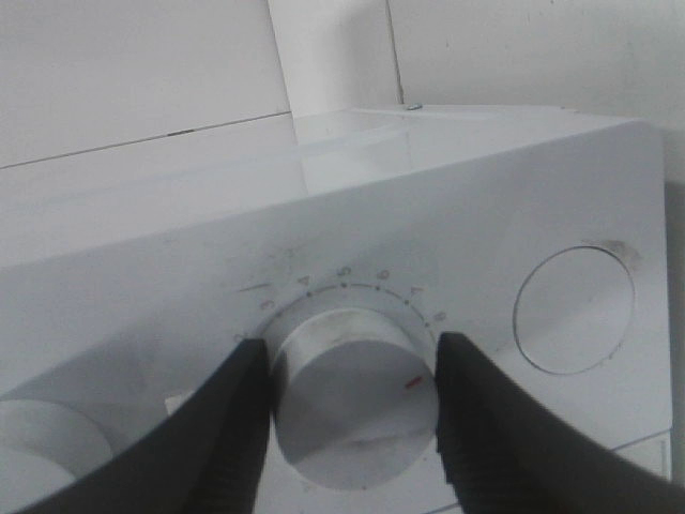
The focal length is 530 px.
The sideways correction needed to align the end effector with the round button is 6 centimetres to the right.
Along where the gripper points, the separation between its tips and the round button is 2 centimetres.
